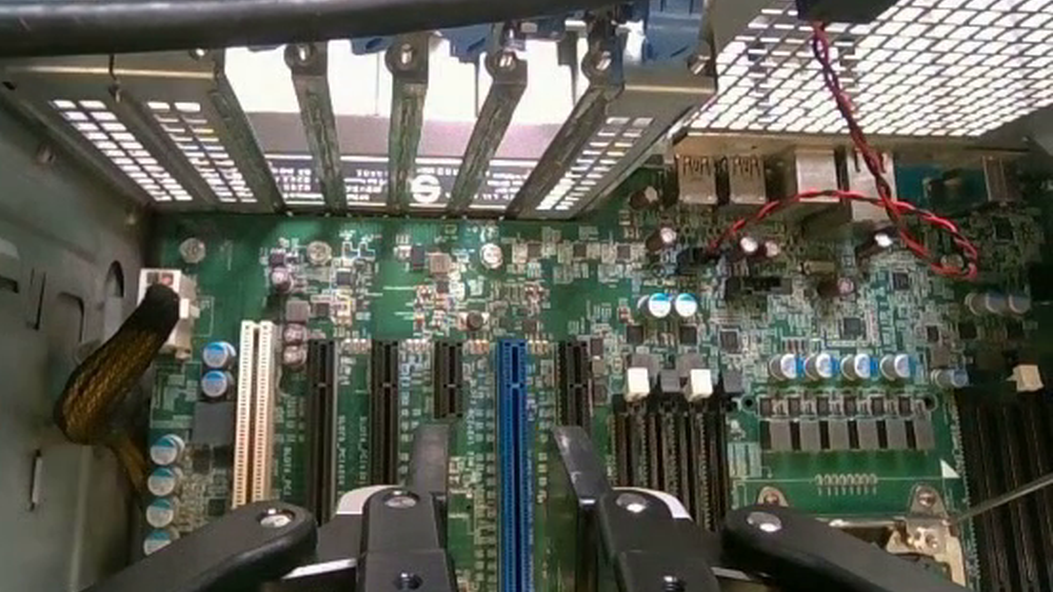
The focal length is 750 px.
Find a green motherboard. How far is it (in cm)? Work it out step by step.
Location: (745, 419)
Endpoints: (151, 414), (956, 425)
Apparent size = √((956 − 151)² + (425 − 414)²) = 805 px
True size ≈ 27.3 cm
Distance from the camera = focal length × true size ÷ apparent size = 750 × 27.3 ÷ 805 = 25.4 cm
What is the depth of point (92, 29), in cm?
10.4
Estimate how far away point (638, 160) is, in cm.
20.0
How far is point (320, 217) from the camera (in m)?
0.256
